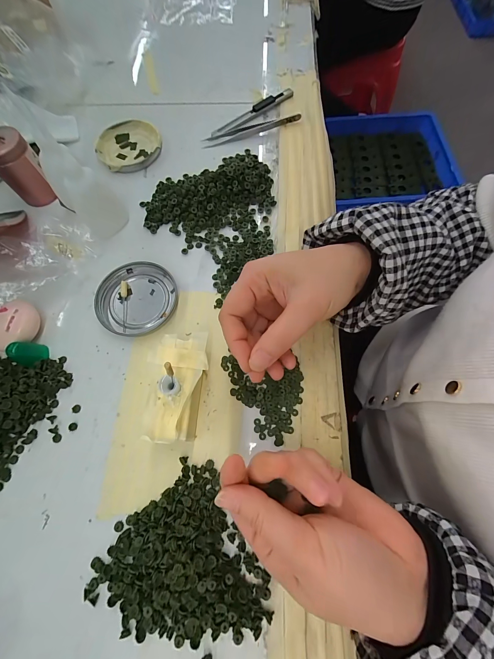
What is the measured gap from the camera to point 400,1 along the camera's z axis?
2.653 feet

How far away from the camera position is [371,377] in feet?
1.243

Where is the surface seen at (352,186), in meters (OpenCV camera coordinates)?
(0.344, -0.466, 0.902)

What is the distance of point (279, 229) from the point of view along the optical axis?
0.994 ft

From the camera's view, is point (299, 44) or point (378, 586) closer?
point (378, 586)

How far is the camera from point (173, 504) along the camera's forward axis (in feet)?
0.702

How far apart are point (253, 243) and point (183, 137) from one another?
0.611 feet

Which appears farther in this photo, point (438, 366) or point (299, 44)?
point (299, 44)

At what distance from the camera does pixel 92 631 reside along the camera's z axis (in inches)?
7.59

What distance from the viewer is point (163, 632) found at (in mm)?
192

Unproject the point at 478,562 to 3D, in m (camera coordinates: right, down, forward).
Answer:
(0.119, 0.120, 0.143)

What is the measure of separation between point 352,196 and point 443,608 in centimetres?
96.4

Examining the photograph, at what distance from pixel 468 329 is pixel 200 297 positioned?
22.4 cm

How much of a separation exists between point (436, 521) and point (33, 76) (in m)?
0.612

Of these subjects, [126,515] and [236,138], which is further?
[236,138]

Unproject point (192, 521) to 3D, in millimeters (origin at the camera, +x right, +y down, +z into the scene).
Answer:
(-40, 142, 205)

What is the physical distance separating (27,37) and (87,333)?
0.432 metres

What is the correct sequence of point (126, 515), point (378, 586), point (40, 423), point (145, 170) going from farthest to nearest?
point (145, 170) → point (40, 423) → point (126, 515) → point (378, 586)

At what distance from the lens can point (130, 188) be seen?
329mm

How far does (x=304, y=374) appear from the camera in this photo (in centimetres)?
25.2

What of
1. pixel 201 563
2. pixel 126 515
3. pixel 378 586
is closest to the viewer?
pixel 378 586

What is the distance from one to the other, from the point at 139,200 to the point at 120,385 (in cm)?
21.5

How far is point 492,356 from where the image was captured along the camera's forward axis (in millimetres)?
178
